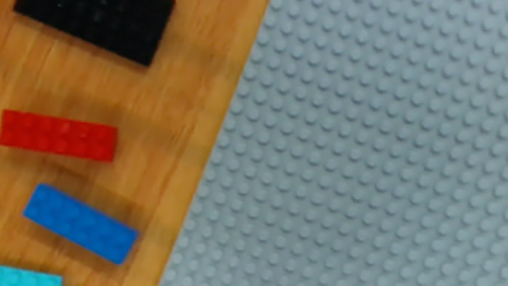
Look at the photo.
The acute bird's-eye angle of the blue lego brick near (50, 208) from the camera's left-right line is 27°.
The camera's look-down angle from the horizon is 87°.
